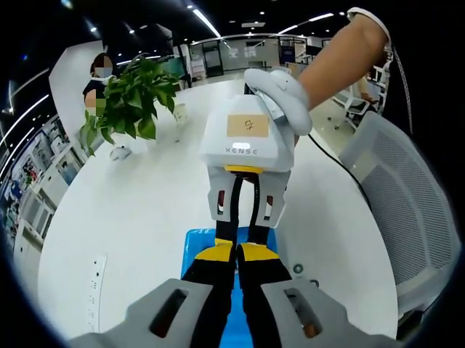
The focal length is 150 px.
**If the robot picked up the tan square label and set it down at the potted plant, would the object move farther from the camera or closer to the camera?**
Farther

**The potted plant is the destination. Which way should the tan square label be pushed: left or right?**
Left

